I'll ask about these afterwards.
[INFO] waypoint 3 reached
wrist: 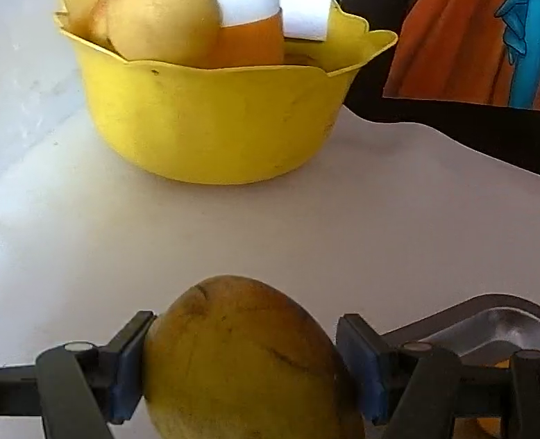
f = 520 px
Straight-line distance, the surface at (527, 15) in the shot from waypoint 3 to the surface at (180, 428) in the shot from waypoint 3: 31.3 inches.
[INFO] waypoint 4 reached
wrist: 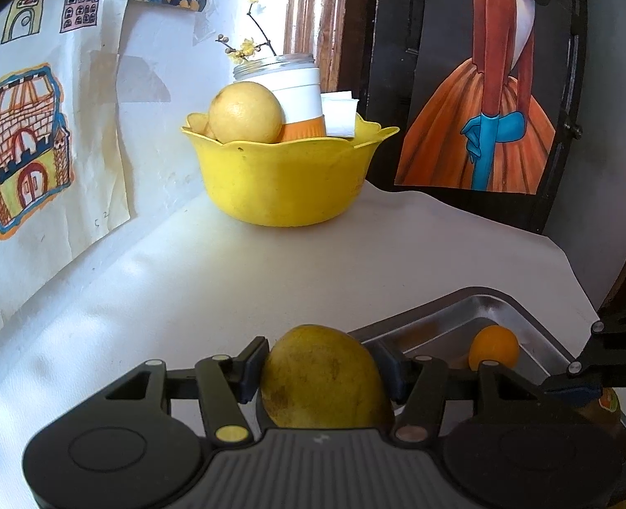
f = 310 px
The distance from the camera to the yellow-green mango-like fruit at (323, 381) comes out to 4.1 inches.
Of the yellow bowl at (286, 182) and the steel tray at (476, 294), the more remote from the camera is the yellow bowl.
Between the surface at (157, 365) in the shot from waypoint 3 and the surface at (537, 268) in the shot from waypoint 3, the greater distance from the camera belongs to the surface at (537, 268) in the shot from waypoint 3.
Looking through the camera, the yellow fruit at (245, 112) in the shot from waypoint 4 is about 7.7 inches away.
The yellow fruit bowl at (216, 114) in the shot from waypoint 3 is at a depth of 10.1 inches.
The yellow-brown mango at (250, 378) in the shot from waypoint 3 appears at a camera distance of 4.2 inches.
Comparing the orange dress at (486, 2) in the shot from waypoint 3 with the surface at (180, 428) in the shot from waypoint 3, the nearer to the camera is the surface at (180, 428) in the shot from waypoint 3.
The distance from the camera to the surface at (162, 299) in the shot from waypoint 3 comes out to 9.6 inches.
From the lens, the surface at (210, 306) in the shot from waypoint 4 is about 8.1 inches away.
